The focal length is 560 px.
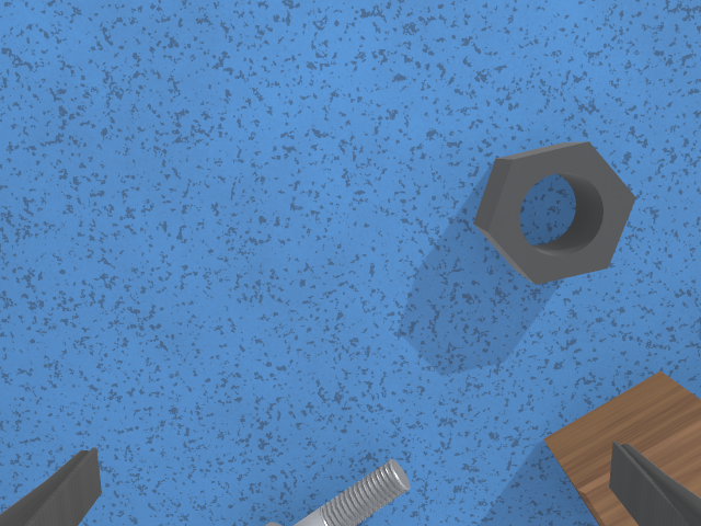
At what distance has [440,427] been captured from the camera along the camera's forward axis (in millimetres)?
167

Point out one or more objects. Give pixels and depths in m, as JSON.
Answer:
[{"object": "bolt", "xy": [360, 499], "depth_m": 0.157}, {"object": "block", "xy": [641, 424], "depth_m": 0.148}, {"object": "nut", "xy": [586, 227], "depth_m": 0.145}]

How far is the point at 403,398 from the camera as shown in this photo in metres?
0.165

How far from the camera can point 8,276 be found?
15.8 centimetres

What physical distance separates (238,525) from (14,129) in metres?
0.132

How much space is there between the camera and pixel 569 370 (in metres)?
0.163

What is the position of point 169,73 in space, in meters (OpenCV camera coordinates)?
(-0.048, -0.050, 0.147)

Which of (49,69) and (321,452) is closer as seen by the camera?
(49,69)

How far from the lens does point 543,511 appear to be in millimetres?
172

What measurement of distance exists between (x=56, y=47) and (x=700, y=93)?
0.559 ft

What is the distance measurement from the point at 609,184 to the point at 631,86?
0.106 feet

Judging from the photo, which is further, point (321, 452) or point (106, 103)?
point (321, 452)

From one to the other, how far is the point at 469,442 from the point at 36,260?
0.136 m

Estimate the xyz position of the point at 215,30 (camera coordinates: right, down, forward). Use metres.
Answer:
(-0.035, -0.061, 0.145)

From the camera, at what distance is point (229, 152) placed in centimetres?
15.1

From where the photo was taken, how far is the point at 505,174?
0.450 ft

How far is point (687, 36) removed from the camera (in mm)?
145
